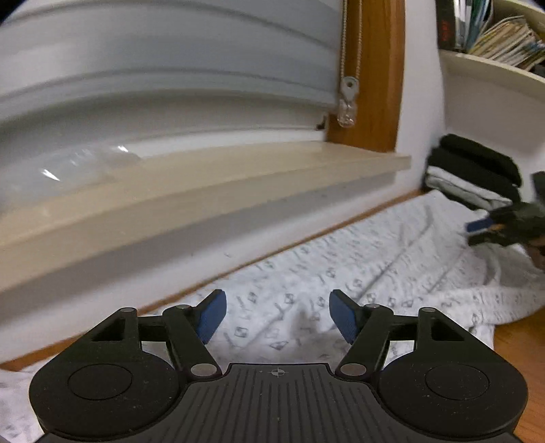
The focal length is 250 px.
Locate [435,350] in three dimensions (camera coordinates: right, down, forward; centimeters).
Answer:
(4.6, 3.5, 6.0)

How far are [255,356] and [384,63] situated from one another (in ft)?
1.460

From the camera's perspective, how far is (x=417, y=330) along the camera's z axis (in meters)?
0.074

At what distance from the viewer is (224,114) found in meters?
0.283

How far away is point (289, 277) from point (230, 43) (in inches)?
10.40

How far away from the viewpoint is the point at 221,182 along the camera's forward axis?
17.1 centimetres

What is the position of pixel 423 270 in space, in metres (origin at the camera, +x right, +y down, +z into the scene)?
(0.175, 0.045, 0.271)

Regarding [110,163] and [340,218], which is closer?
[110,163]

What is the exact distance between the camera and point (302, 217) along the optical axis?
1.060 feet

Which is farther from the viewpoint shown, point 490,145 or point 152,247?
point 490,145

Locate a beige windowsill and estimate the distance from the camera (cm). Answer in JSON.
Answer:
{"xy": [204, 177], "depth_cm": 17.8}

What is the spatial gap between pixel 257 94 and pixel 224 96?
0.045 m

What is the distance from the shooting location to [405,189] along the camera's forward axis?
1.909ft

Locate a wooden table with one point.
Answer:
(518, 341)

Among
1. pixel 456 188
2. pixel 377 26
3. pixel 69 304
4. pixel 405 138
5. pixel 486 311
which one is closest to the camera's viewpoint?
pixel 69 304

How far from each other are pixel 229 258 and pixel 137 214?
0.437 feet

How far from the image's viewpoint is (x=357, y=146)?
0.418 m

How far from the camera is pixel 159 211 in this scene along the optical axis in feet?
0.477

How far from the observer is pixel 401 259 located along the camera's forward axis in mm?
292
